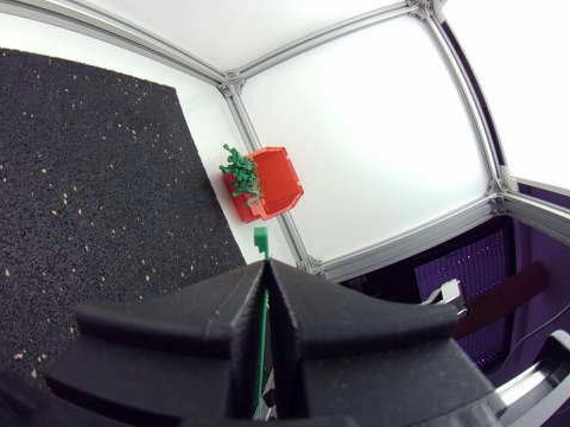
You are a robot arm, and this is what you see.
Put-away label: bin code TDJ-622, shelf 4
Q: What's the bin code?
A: TDJ-622
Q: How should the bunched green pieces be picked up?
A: Lift them gently, one at a time, so the others don't get pulled out too.
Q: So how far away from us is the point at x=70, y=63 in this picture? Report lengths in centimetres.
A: 23
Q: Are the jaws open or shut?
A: The gripper is closed, with a thin green piece between its fingers.
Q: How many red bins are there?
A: Just one
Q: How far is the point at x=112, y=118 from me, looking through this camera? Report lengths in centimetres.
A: 29
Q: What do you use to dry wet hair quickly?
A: A hair dryer
